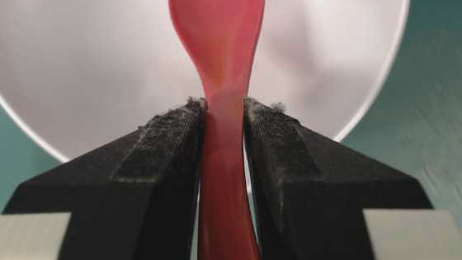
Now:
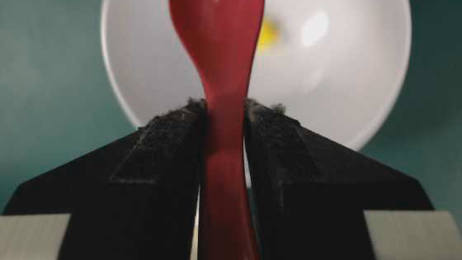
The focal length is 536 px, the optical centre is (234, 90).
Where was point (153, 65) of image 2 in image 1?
[50, 53]
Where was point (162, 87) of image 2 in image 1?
[63, 83]
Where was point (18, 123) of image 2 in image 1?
out of view
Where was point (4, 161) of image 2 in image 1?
out of view
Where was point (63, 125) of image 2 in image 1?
out of view
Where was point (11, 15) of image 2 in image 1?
out of view
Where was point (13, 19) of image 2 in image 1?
out of view
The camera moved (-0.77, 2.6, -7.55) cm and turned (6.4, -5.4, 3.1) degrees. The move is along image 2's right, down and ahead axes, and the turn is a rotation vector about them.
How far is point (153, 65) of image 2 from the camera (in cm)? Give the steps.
In image 1: (50, 53)
Lens distortion: small
With the camera's turn undone = (50, 53) rotated by (-6.4, 5.4, -3.1) degrees = (105, 122)
Parallax in y = 122 - 65 = 57 px
Pixels from centre = 122 - 90 = 32 px
Depth = (focal length * move down - pixels from centre * move ahead) / parallax = (536 * 2.6 - 32 * (-7.55)) / 57 = (1393.6 - (-241.6)) / 57 = 1635.2 / 57 = 28.7 cm
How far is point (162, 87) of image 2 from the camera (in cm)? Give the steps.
In image 1: (63, 83)
Lens distortion: small
With the camera's turn undone = (63, 83) rotated by (-6.4, 5.4, -3.1) degrees = (118, 150)
Parallax in y = 150 - 87 = 63 px
Pixels from centre = 150 - 90 = 60 px
Depth = (focal length * move down - pixels from centre * move ahead) / parallax = (536 * 2.6 - 60 * (-7.55)) / 63 = (1393.6 - (-453)) / 63 = 1846.6 / 63 = 29.3 cm
